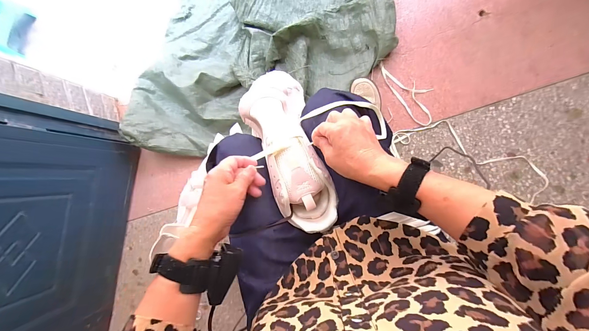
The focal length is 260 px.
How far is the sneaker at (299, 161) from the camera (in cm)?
43.9
